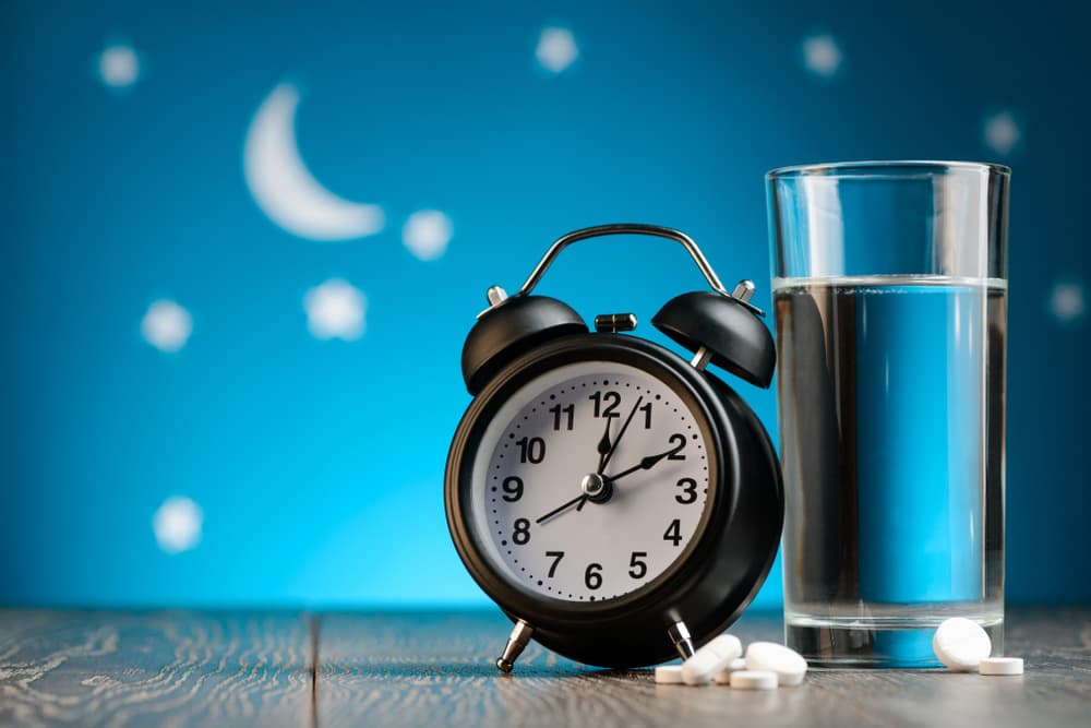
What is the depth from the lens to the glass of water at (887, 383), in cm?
66.5
